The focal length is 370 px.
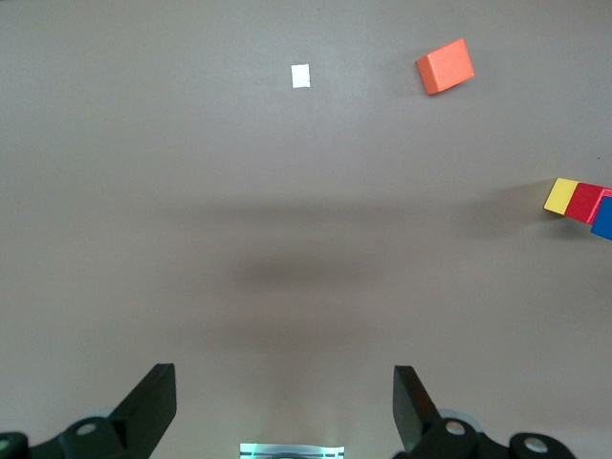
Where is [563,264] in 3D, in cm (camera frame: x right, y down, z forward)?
(41.1, 5.0, 59.2)

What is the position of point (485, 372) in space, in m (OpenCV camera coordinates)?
(0.312, 0.246, 0.651)

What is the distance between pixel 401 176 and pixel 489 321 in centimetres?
29.6

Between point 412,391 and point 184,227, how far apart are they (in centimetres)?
50.9

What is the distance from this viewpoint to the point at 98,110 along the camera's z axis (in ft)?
1.721

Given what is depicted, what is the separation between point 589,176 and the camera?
1.807ft

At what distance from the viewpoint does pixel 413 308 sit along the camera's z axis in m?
0.615

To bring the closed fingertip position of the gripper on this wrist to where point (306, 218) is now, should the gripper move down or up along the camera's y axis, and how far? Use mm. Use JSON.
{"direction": "up", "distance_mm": 85}

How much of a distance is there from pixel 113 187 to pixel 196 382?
1.190ft

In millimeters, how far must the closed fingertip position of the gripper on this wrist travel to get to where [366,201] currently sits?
425

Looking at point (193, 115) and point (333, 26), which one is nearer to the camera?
point (333, 26)

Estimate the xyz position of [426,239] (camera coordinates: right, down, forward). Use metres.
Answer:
(0.185, 0.009, 0.581)

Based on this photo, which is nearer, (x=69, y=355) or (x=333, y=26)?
(x=333, y=26)

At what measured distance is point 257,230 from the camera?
1.892 feet

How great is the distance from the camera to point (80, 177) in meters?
0.552

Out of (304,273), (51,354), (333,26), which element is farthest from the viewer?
(51,354)

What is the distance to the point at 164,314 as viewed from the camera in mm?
620

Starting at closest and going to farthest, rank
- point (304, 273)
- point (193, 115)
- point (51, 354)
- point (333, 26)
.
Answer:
point (333, 26), point (193, 115), point (304, 273), point (51, 354)

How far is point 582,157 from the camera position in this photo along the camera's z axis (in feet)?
1.779

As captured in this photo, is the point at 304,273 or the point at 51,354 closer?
the point at 304,273

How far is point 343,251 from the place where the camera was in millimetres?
587

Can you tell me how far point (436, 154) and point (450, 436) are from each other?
49.7cm

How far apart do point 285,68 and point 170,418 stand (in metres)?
0.470

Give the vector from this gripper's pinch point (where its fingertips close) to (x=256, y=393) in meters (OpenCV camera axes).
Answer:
(-0.084, 0.226, 0.502)

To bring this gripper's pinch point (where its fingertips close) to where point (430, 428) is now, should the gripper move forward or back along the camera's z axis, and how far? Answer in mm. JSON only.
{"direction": "back", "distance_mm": 57}

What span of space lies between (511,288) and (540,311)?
71 millimetres

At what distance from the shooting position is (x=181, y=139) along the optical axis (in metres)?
0.536
